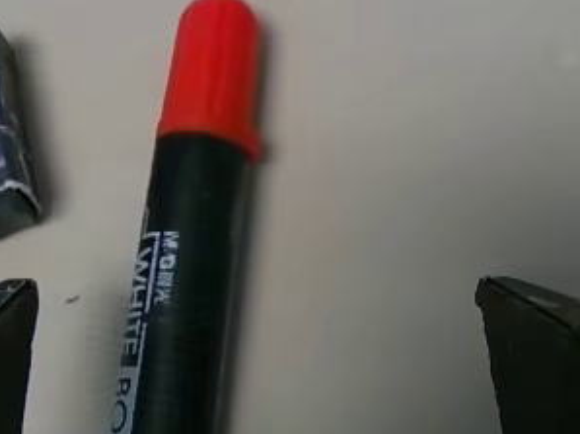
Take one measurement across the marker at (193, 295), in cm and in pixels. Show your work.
Real size ≈ 1.9 cm
Edges: (133, 286), (237, 302)
Size in pixels = √((237 − 133)² + (302 − 286)²) = 105 px
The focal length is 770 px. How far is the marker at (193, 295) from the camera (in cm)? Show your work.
Distance = focal length × real size ÷ size in pixels = 770 × 1.9 ÷ 105 = 13.9 cm
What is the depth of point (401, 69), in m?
0.150
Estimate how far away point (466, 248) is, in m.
0.140
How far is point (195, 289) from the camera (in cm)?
13.0
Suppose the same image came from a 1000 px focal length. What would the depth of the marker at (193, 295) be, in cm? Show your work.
Distance = focal length × real size ÷ size in pixels = 1000 × 1.9 ÷ 105 = 18.1 cm
